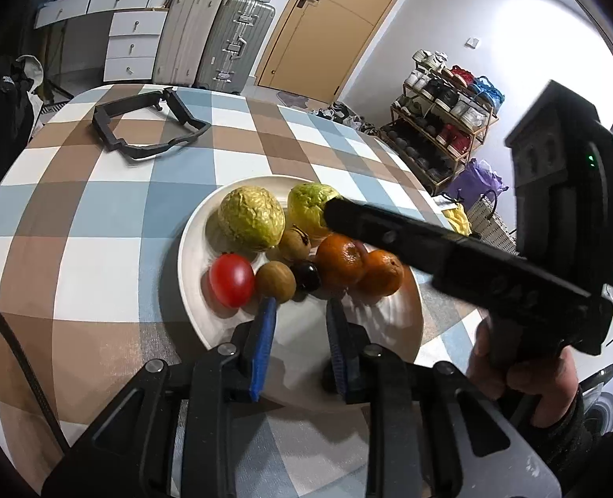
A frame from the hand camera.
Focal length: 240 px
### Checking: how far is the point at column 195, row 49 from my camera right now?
965mm.

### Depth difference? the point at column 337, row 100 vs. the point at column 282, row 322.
Around 2116mm deeper.

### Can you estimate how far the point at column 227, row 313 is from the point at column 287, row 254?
60mm

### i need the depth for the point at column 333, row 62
It's about 1849mm away.

